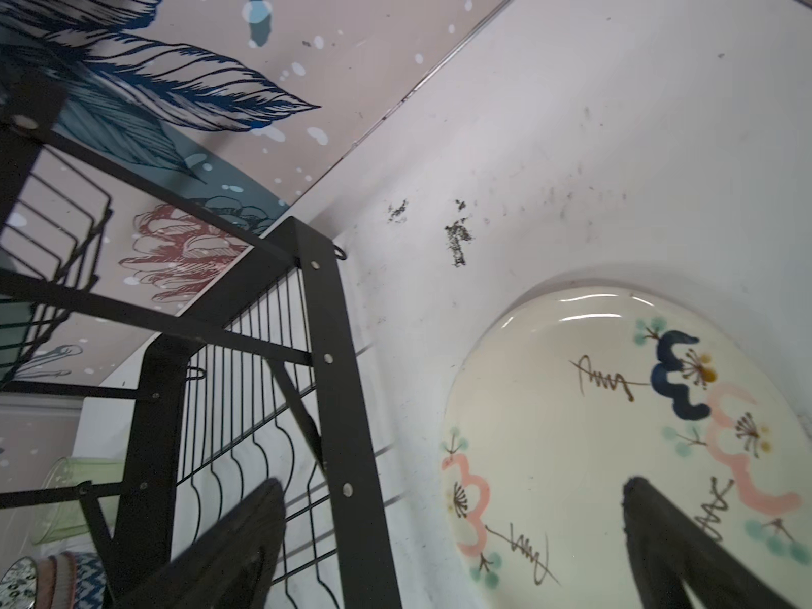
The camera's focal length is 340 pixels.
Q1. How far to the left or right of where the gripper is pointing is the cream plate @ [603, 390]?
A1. right by 9.5 cm

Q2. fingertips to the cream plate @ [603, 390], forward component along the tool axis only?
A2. roughly 10.4 cm

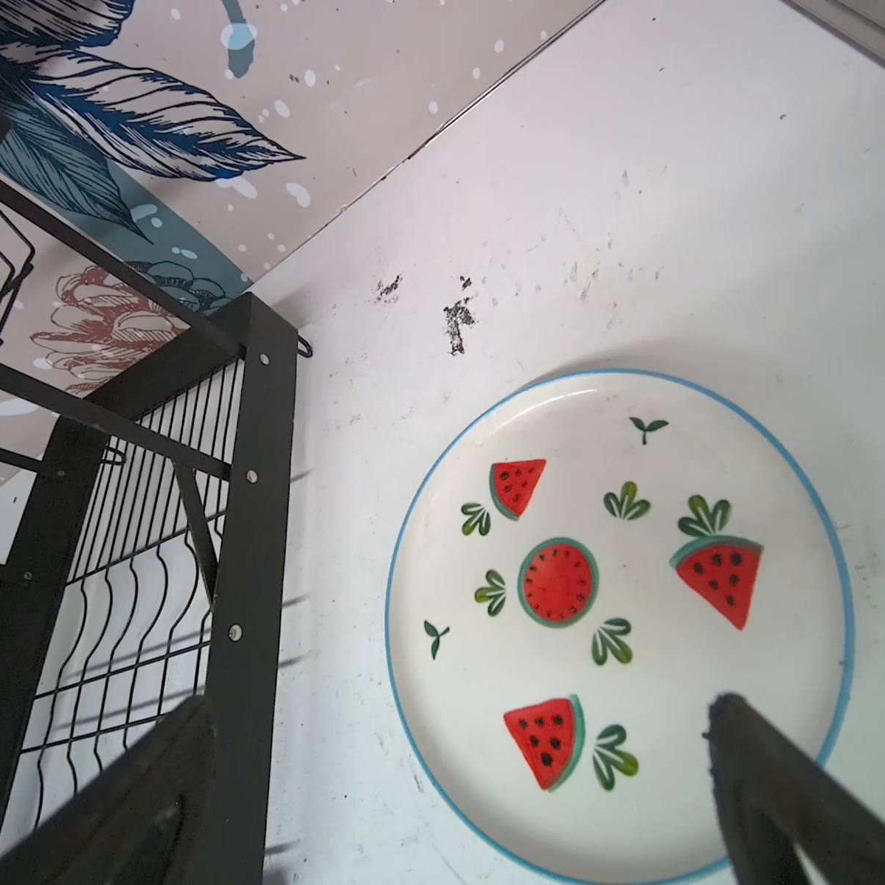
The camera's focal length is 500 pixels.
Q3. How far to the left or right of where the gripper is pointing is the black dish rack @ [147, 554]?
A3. left by 26.5 cm

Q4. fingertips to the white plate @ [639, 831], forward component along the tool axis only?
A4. roughly 4.2 cm

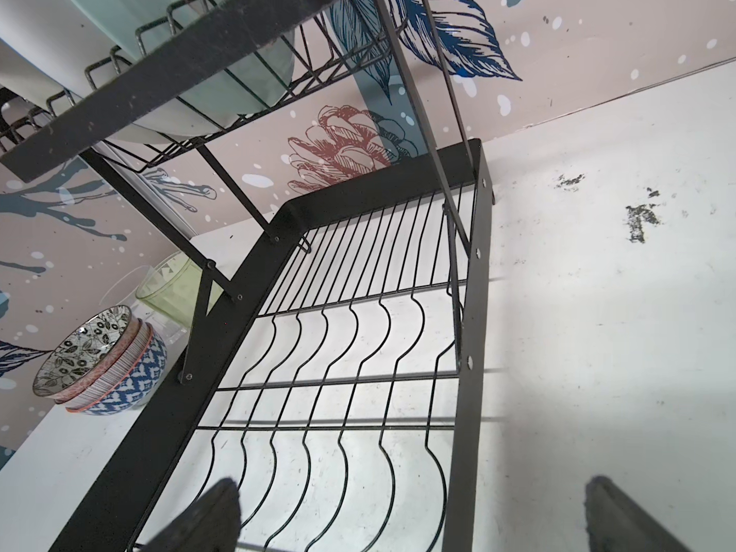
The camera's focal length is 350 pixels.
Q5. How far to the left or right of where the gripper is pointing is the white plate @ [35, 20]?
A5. left by 18.1 cm

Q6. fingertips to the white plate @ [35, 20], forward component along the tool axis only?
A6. roughly 14.7 cm

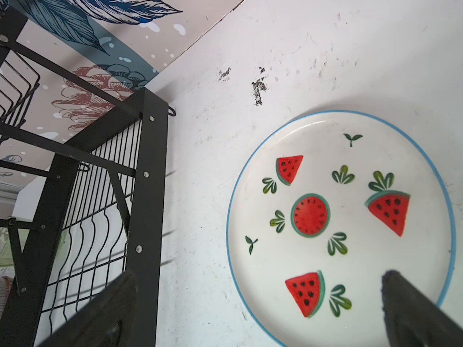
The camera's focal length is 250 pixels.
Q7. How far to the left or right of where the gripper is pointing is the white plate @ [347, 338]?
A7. right by 6.9 cm

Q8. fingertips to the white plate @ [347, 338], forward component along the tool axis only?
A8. roughly 4.3 cm

